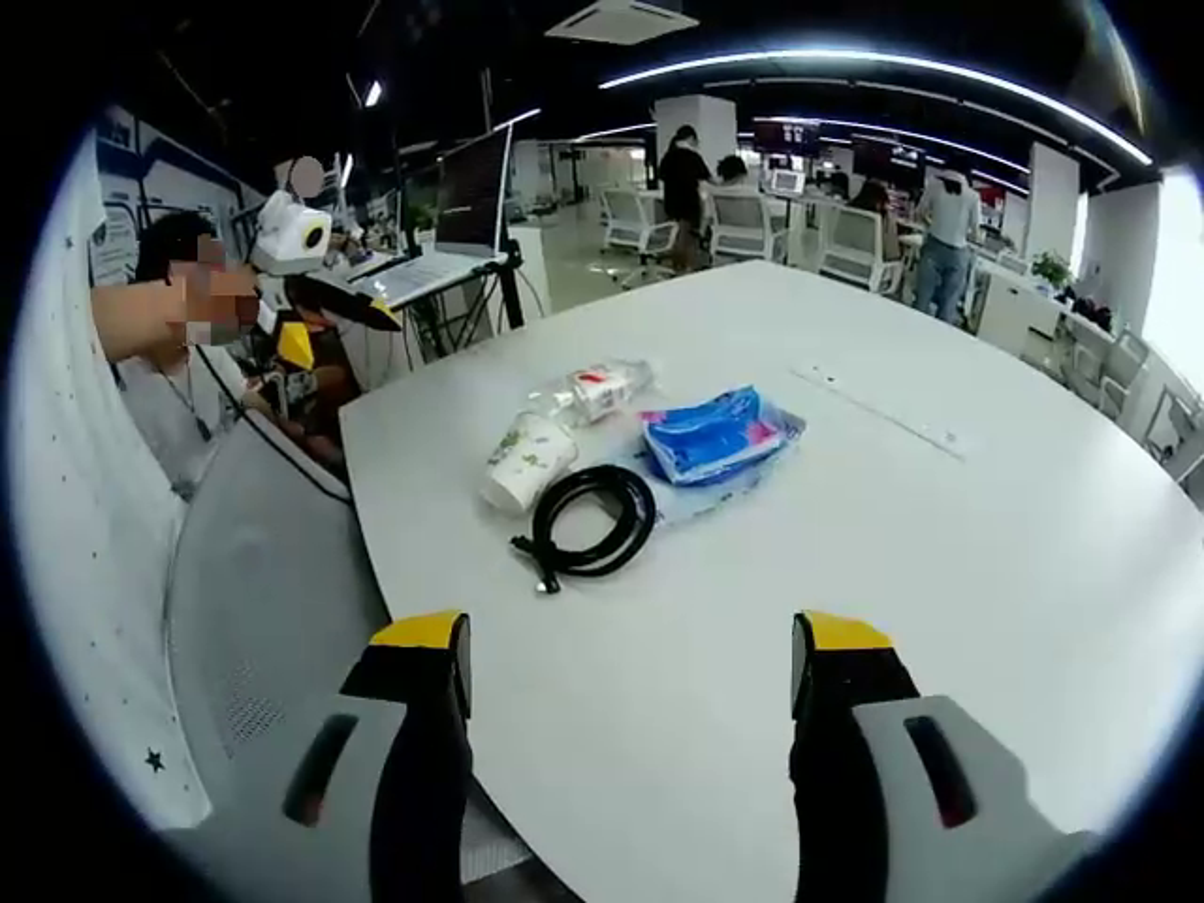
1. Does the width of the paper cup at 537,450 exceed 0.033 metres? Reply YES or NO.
YES
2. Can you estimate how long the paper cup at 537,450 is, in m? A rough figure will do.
~0.09 metres
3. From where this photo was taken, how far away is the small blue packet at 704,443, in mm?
~385 millimetres
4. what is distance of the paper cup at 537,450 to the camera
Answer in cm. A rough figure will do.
~35 centimetres
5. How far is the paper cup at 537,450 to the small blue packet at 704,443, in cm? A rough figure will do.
~16 centimetres
